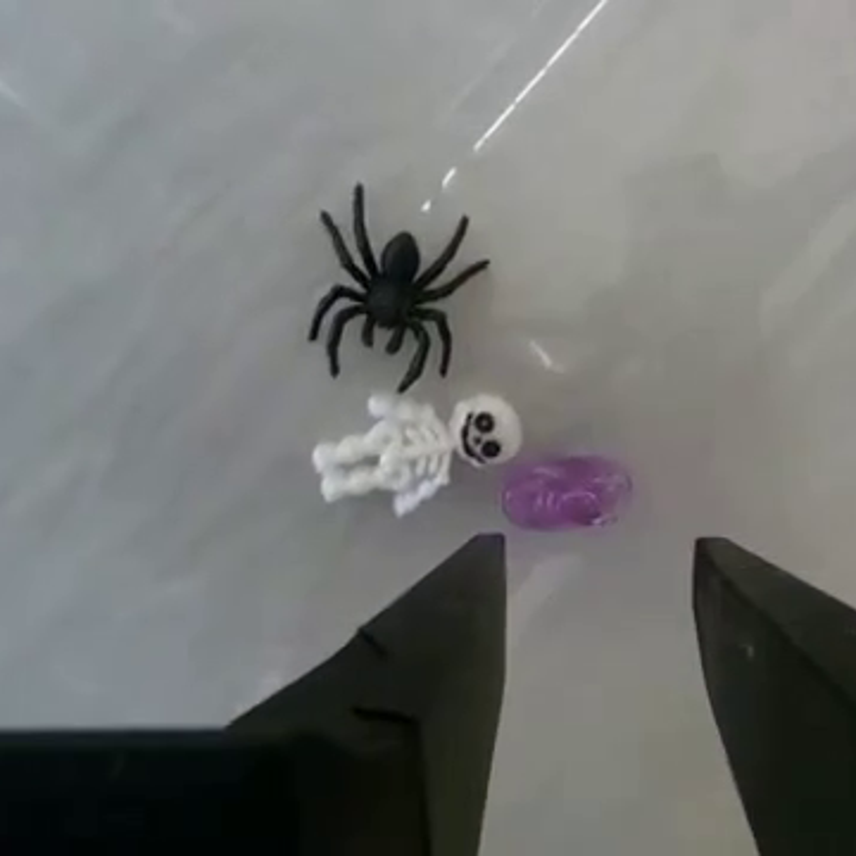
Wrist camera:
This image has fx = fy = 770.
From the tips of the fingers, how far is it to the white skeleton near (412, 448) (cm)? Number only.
3.9
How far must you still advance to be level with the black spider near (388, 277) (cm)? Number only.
3.4
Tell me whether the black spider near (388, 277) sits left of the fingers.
Yes
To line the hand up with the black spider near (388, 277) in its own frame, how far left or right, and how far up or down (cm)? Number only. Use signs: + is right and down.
[-3.4, -3.6]
